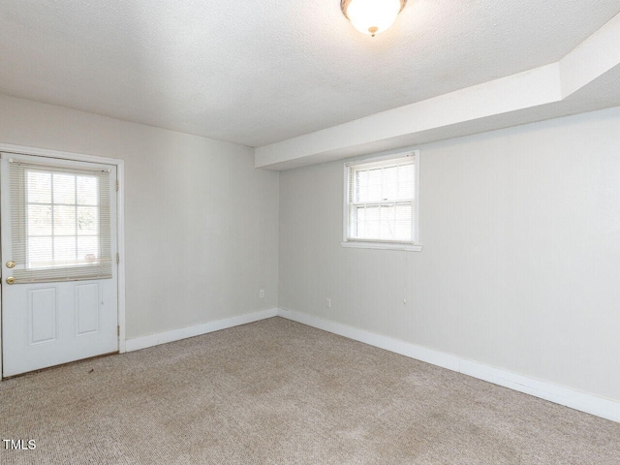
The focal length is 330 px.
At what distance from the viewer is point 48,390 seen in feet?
9.43

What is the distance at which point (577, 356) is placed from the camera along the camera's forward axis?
2.69m

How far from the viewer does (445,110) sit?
2.97 m

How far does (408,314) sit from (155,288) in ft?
9.85

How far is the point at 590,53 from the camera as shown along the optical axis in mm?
2064

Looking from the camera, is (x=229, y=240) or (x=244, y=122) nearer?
(x=244, y=122)

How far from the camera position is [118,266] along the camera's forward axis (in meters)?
3.76

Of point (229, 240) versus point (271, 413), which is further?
point (229, 240)

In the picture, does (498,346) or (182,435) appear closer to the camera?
(182,435)

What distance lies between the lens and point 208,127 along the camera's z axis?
13.1ft

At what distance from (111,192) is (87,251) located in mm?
687

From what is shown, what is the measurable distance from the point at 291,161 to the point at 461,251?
243 cm

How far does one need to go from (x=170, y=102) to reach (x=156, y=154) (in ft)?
3.39

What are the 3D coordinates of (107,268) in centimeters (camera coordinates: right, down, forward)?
(-225, 40, 370)

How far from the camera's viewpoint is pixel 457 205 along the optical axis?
3.39m

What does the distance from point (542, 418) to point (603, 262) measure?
1288mm

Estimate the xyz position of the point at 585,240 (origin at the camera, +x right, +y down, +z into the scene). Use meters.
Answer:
(2.20, 0.07, 2.67)

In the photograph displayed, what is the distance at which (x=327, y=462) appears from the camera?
6.64 feet

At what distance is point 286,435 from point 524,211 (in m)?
2.68

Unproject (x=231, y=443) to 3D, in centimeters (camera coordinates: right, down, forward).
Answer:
(-52, 139, 221)

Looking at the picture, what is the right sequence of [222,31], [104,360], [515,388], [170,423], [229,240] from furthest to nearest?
[229,240]
[104,360]
[515,388]
[170,423]
[222,31]

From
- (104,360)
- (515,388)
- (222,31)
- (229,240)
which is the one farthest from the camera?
(229,240)

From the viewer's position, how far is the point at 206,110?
342 centimetres
